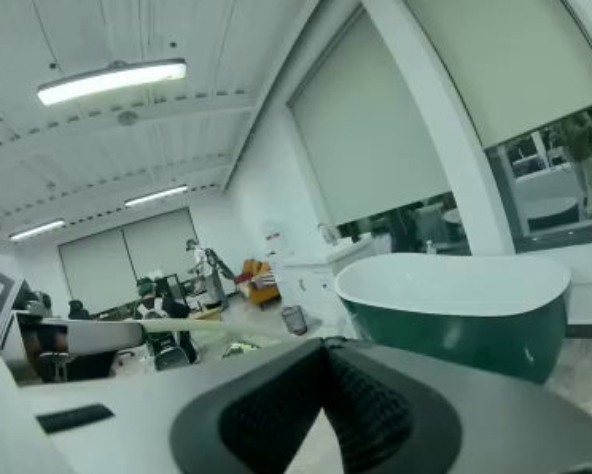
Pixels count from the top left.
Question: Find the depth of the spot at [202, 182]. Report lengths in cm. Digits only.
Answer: 498.1

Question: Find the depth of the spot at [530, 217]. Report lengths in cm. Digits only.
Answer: 111.5

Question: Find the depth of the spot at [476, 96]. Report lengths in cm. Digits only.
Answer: 101.9

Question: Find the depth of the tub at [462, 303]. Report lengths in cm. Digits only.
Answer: 125.4

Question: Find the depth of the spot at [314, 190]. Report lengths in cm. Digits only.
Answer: 269.8

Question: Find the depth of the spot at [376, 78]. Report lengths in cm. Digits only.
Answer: 156.4

